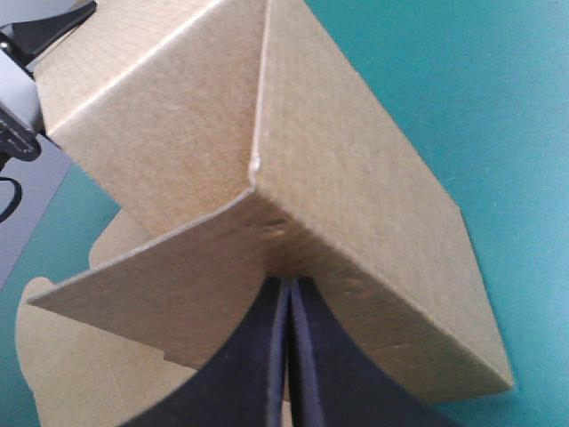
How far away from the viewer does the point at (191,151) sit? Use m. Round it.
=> about 0.17 m
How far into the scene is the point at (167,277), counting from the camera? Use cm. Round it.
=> about 12 cm
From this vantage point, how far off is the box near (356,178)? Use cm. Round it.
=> about 14 cm
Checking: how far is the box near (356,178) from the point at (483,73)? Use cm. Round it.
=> about 21 cm
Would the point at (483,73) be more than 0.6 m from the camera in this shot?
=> no
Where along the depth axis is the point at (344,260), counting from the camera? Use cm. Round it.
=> about 11 cm
